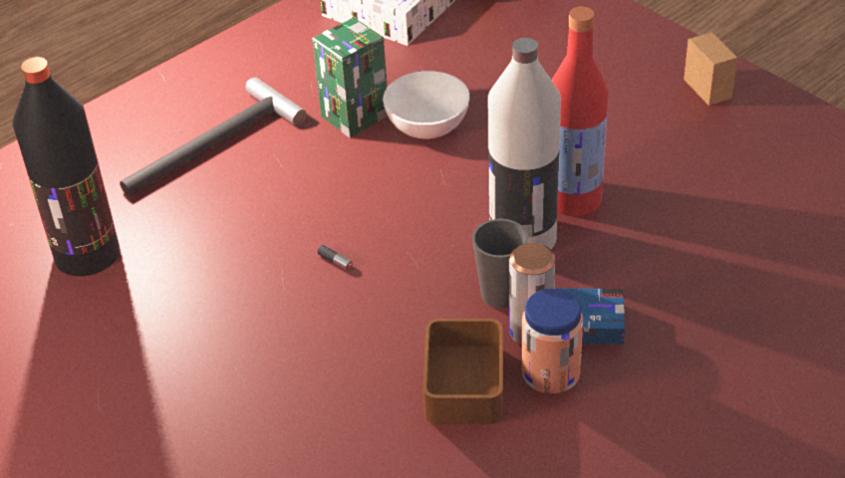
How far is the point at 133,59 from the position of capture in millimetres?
3575

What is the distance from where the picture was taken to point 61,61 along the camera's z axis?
358.1 cm

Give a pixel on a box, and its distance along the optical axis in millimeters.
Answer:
[710, 68], 2051 millimeters

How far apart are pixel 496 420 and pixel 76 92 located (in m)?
2.106

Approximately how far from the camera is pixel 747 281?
1833mm

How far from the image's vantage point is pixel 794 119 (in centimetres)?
206.1

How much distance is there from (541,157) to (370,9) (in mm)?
573

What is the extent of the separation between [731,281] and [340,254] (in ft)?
1.653

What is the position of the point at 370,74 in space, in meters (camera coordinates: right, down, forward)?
(-0.074, -0.232, 2.029)

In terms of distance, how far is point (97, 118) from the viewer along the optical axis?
2.129 m

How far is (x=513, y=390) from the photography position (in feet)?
5.637

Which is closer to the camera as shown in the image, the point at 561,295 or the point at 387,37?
the point at 561,295

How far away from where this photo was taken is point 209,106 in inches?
84.20

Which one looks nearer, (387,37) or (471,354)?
(471,354)

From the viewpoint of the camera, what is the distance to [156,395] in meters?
1.735

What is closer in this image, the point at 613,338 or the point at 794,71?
the point at 613,338

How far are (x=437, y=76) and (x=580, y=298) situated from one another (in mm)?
470

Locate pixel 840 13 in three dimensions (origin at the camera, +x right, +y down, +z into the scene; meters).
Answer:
(1.041, -0.562, 3.593)
